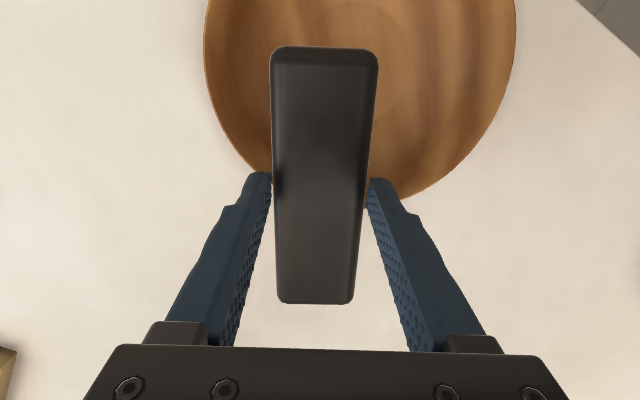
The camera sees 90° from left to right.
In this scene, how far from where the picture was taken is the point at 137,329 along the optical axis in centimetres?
34.2

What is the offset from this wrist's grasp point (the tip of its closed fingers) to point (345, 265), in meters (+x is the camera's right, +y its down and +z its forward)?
(0.015, 0.044, 0.019)

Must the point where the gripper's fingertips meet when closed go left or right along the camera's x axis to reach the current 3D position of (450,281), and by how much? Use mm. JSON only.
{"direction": "right", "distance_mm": 39}

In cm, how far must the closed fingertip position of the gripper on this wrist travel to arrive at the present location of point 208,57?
10.0

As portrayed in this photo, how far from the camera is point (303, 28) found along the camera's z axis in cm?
21.1

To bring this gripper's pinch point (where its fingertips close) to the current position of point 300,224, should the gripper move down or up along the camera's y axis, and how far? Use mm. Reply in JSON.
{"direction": "down", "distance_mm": 19}

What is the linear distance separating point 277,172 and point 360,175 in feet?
0.138

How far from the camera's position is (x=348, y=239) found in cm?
17.9

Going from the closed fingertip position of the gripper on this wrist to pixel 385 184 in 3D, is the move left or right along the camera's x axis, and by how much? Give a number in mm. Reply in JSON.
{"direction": "right", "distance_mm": 32}

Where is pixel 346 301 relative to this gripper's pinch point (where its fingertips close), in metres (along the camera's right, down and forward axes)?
(0.017, 0.069, 0.033)

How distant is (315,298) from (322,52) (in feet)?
0.452

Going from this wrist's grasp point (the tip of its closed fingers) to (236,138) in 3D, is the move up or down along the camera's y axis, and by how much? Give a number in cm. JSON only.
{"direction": "up", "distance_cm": 3.4}

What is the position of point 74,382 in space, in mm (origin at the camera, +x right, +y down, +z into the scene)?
(-290, 216, 380)

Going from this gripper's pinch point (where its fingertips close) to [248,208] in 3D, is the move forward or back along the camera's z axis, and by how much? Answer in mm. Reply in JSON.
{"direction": "back", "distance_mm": 42}

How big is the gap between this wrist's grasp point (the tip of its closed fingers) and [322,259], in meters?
0.043

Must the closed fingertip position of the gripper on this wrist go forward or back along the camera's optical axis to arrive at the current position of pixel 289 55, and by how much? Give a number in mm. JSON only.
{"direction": "back", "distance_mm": 31}

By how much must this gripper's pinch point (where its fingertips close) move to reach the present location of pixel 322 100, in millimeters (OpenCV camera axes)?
(1, -39, -23)

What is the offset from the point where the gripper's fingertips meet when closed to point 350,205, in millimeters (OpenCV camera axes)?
(16, 9, 1)

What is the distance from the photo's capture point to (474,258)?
30.7cm
